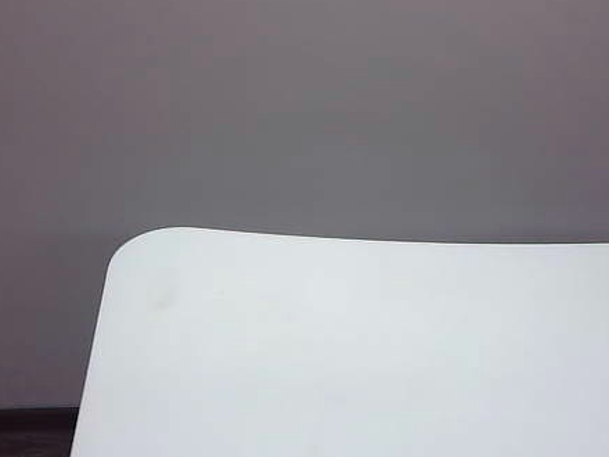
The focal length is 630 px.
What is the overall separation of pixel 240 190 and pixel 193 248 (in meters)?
0.341

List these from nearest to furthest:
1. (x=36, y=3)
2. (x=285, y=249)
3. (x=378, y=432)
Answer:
1. (x=378, y=432)
2. (x=285, y=249)
3. (x=36, y=3)

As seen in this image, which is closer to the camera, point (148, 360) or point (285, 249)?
point (148, 360)

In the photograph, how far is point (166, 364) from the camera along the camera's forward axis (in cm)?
37.2

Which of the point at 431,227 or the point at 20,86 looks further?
the point at 431,227

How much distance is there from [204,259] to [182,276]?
23 mm

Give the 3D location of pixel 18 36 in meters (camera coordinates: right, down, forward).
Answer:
(-0.290, -0.194, 0.671)

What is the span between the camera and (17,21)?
66.2cm

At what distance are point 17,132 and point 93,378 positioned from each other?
46.7 cm

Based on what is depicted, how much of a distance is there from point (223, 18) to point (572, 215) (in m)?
0.523

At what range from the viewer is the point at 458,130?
0.762 metres

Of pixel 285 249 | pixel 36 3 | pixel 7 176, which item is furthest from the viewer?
pixel 7 176

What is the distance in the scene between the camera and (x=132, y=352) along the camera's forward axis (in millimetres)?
378

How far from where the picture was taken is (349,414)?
349 mm

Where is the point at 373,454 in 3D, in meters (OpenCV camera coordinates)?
(0.037, 0.121, 0.329)

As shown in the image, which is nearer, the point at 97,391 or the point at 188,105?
the point at 97,391

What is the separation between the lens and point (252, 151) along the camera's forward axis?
0.765 meters

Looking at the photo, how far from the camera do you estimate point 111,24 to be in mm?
667

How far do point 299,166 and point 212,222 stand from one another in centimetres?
14.1

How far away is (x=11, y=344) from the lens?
0.956 m

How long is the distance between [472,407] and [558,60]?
50.3 centimetres

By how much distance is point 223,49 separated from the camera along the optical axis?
68.8cm

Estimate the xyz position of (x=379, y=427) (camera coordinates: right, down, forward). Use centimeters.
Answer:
(4.2, 11.1, 34.3)
